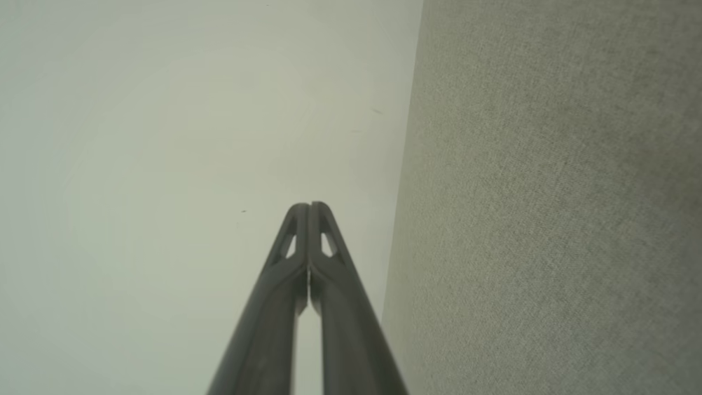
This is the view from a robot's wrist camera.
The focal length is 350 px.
sensor-to-point 270,124 distance: 17.5 inches.
further back: point 425,106 or point 487,262: Point 425,106.
point 568,218 camera distance: 7.0 inches.
farthest of point 480,201 and point 172,92: Point 172,92.
point 146,31 camera depth: 14.7 inches.
true distance point 487,262 to point 480,201: 1.7 inches.
